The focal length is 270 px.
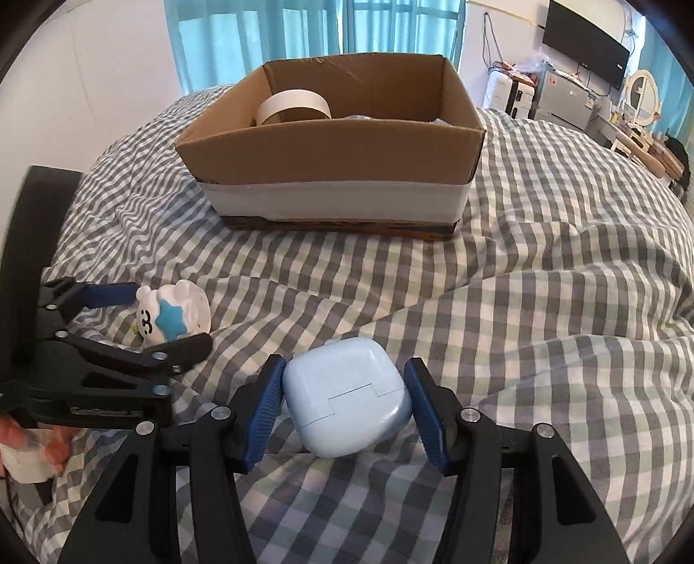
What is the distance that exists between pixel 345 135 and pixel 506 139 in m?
0.25

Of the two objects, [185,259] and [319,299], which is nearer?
[319,299]

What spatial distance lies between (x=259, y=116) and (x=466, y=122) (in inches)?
8.19

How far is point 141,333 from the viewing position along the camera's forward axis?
16.1cm

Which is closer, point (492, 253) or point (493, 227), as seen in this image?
point (492, 253)

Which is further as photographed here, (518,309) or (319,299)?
(319,299)

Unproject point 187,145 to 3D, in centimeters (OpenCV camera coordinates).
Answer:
(-11.6, -10.1, 15.5)

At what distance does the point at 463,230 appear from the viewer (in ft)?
0.69

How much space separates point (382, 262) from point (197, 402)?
169 millimetres

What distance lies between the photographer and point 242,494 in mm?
90

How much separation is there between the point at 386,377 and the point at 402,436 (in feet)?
0.16

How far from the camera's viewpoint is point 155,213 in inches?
9.45

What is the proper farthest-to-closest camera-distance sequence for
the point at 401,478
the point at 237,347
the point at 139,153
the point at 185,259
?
the point at 139,153, the point at 185,259, the point at 237,347, the point at 401,478

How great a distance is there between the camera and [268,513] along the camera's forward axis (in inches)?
3.27

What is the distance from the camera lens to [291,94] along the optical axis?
0.22 m

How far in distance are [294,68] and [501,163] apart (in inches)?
10.41

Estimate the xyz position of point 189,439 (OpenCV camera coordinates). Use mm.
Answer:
(-48, 47, 62)

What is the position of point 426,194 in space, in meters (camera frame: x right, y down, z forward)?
(0.056, -0.061, 0.177)

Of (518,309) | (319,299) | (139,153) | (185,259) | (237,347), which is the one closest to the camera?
(518,309)

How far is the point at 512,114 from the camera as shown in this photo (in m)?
1.24

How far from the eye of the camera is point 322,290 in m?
0.20

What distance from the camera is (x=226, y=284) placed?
0.696 ft

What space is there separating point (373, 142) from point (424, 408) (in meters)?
0.14
